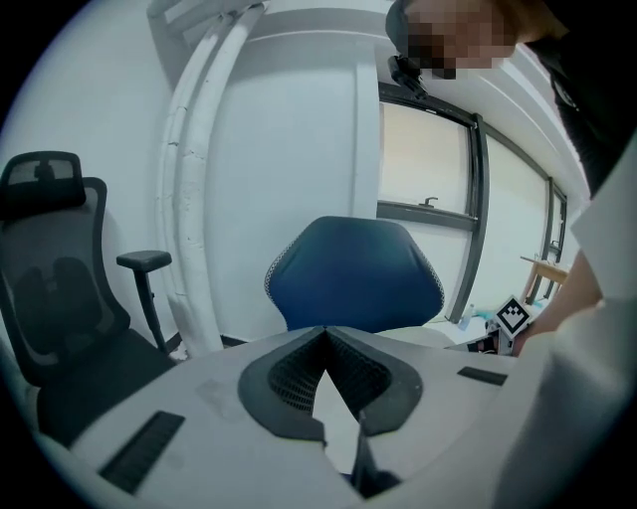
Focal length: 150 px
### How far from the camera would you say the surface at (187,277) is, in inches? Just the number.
16.8

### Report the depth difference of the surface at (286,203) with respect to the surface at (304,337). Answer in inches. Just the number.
19.0

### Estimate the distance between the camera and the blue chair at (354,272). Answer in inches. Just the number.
14.6

